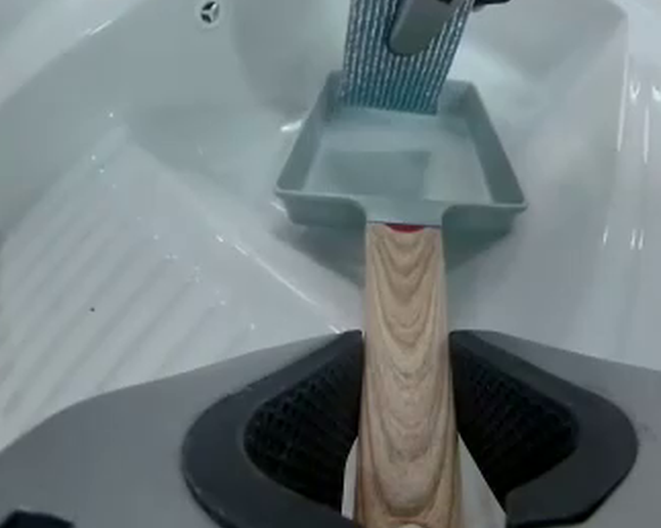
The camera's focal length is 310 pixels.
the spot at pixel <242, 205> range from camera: 24 cm
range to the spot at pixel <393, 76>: 20 cm
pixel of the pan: <402, 174>
